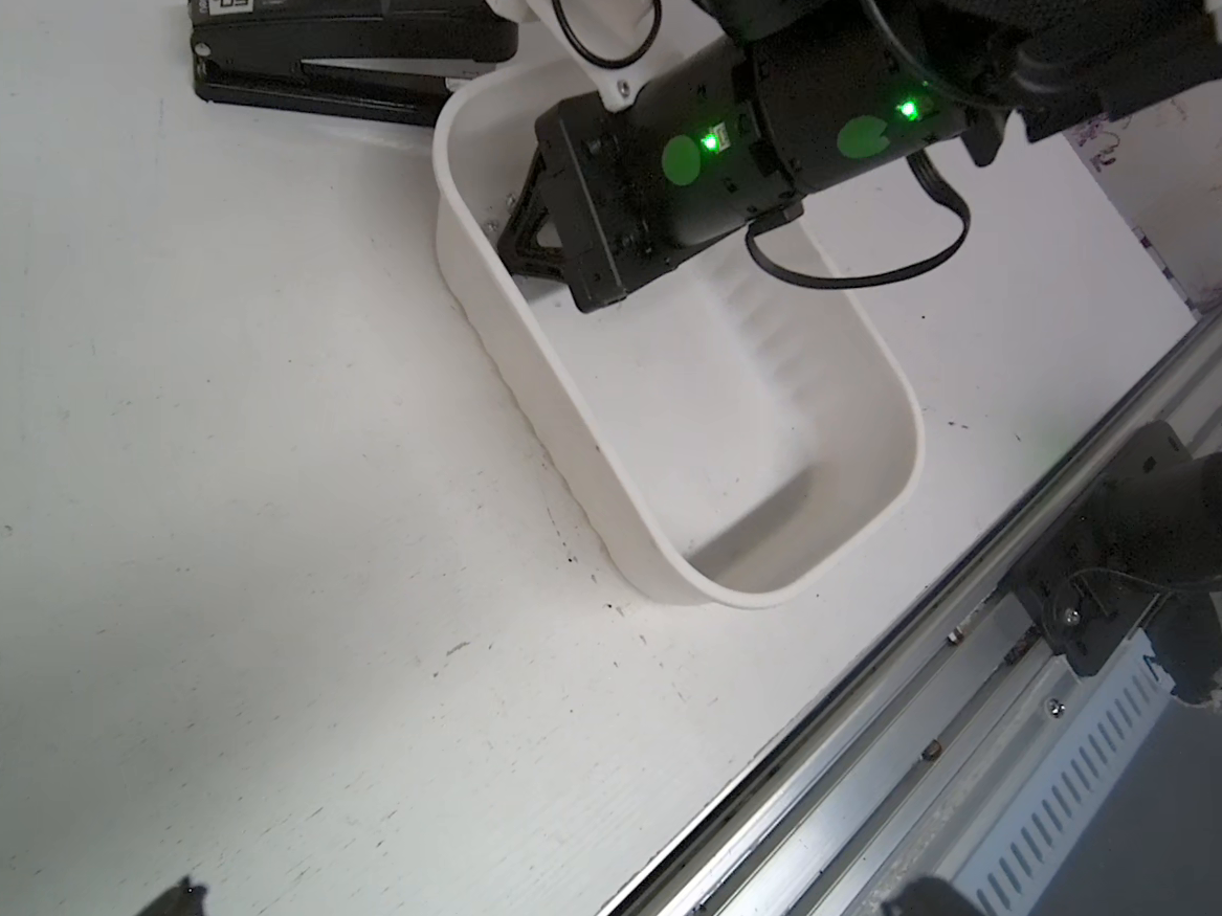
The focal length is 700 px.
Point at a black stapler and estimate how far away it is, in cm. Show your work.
Position in the image: (269, 29)
Endpoints: (191, 42), (515, 49)
Size in pixels = √((515 − 191)² + (49 − 42)²) = 324 px
Real size ≈ 14.5 cm
Distance from the camera = focal length × real size ÷ size in pixels = 700 × 14.5 ÷ 324 = 31.3 cm
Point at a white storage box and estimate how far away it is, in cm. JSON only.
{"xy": [723, 412], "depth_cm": 37.2}
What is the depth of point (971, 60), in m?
0.17
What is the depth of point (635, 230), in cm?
26.7
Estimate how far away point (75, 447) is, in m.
0.27
